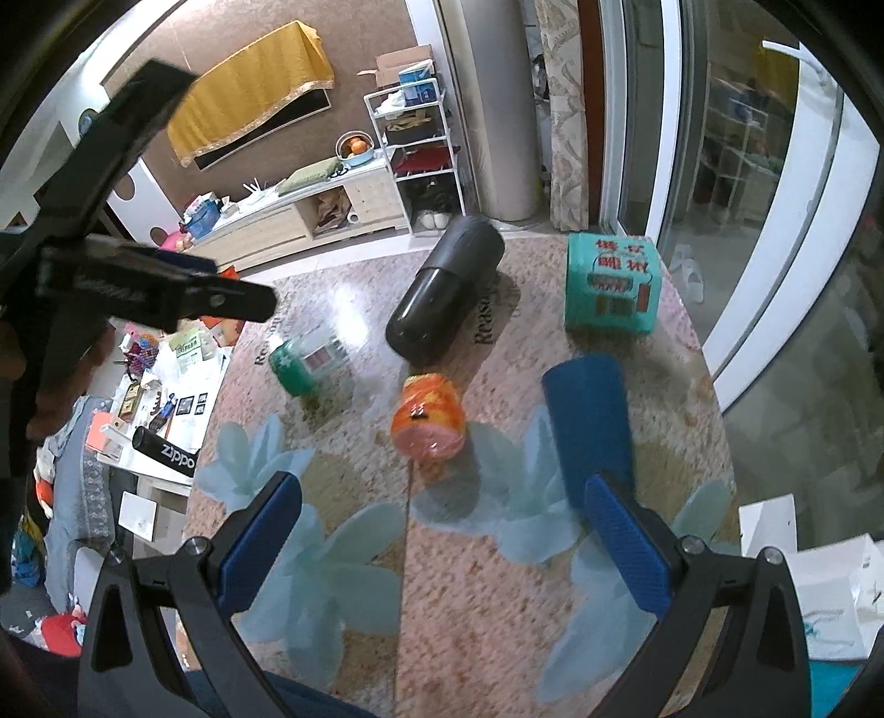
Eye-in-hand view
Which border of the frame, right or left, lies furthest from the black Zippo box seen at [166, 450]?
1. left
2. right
2. right
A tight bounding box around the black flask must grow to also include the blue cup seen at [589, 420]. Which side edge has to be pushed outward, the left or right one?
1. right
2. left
1. right
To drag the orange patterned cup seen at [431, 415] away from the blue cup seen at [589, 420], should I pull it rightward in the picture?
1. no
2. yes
1. no
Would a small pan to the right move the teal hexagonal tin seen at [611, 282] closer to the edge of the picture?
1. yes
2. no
2. no
